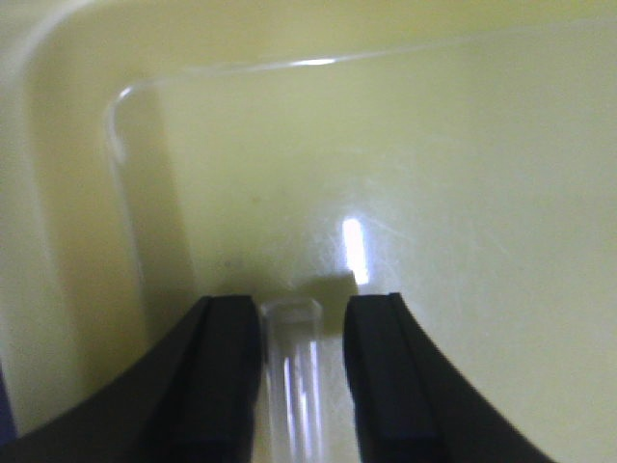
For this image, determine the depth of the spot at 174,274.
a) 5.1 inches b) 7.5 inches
a
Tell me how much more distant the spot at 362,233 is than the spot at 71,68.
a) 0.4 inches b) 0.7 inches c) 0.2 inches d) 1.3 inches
d
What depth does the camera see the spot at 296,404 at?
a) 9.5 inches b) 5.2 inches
b
